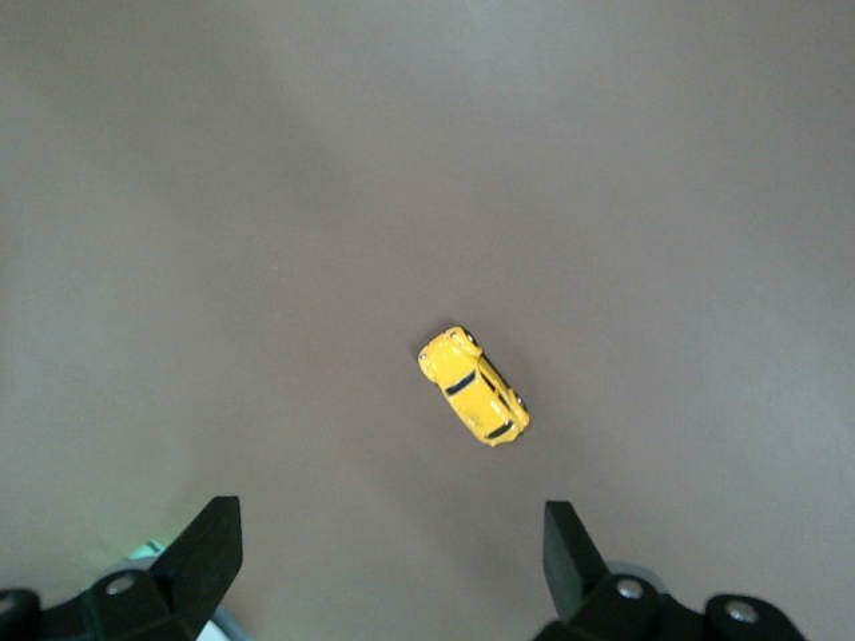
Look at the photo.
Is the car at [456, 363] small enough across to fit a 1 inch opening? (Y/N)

N

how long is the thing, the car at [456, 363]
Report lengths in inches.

About 4.1 inches, I think.

